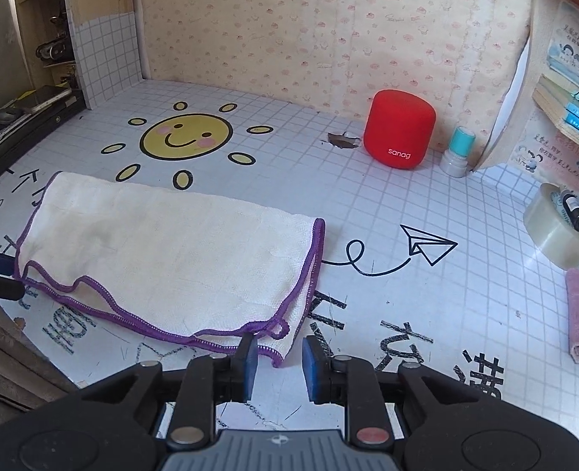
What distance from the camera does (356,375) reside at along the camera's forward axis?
0.264ft

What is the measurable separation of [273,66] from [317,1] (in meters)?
0.13

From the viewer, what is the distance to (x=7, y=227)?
249 mm

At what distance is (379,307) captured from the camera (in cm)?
22.9

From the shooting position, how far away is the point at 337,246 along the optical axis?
0.27m

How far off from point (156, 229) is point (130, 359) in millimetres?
112

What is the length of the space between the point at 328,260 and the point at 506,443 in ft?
0.70

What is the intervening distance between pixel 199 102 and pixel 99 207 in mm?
252

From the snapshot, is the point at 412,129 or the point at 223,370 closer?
the point at 223,370

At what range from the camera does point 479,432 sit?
4.8 cm

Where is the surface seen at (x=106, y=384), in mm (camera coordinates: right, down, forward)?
(-48, 38, 66)

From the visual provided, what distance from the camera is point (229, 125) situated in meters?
0.39

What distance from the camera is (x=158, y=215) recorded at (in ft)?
0.86

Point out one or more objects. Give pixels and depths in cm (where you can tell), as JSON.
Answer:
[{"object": "small teal-capped jar", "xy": [458, 151], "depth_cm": 34.2}, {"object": "tape roll", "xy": [560, 236]}, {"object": "red speaker", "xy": [398, 129], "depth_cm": 31.8}]

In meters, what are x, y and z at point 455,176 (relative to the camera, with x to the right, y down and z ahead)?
(0.212, -0.080, 0.362)

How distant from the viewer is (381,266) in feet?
0.84

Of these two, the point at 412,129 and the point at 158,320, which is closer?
the point at 158,320

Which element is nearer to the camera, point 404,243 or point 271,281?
point 271,281
